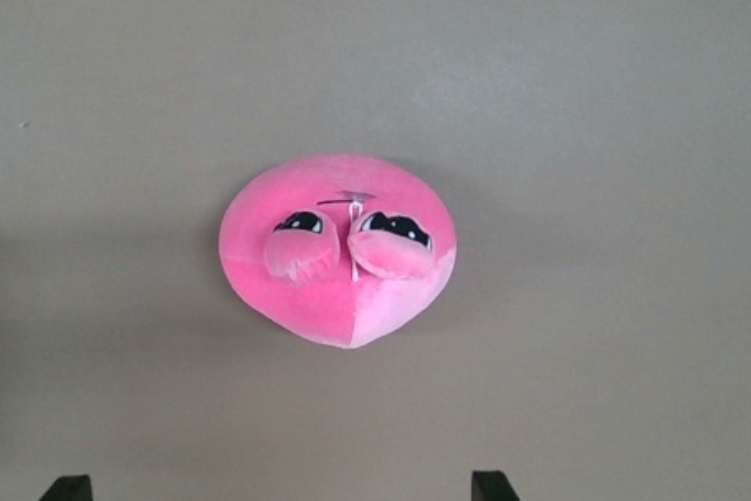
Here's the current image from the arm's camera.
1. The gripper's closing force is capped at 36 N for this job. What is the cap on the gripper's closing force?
The closing force is capped at 36 N.
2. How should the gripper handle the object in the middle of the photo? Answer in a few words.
Squeeze gently around its body.
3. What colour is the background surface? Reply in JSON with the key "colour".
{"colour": "grey"}
4. Would you say the toy at column 339, row 247 is wider than 8 centimetres? (yes/no)
Yes.
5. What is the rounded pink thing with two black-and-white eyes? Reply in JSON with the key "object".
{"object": "plush toy"}
